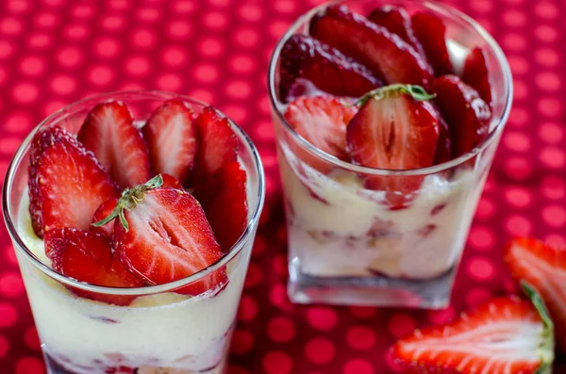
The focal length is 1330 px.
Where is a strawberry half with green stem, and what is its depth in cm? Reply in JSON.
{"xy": [164, 236], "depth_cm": 34.6}
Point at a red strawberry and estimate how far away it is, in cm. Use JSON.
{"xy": [371, 46], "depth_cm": 41.0}
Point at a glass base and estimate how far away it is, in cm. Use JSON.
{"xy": [370, 290], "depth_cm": 43.9}
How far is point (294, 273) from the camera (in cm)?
44.2
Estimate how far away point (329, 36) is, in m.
0.417
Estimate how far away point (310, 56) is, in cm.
40.5
